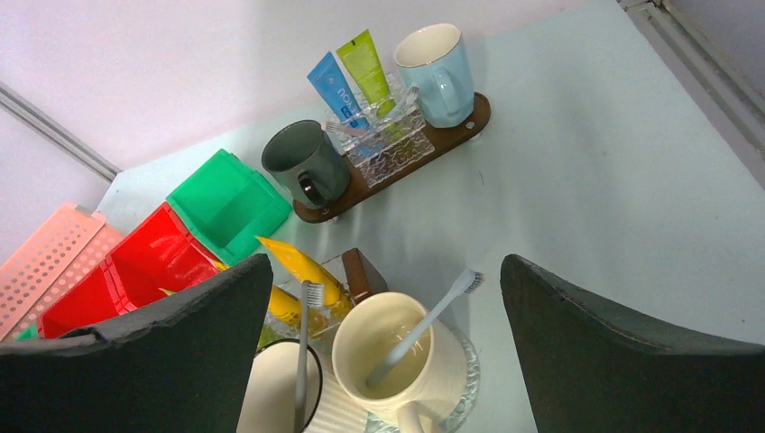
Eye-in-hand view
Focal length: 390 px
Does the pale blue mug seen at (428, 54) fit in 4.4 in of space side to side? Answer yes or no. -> Yes.
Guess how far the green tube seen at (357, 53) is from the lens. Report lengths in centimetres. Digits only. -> 45.1
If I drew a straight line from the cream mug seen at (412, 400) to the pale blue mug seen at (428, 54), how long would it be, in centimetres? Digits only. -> 38.4
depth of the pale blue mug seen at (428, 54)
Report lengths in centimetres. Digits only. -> 47.1
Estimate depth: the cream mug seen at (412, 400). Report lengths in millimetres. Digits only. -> 284
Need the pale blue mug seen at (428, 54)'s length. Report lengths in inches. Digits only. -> 4.9
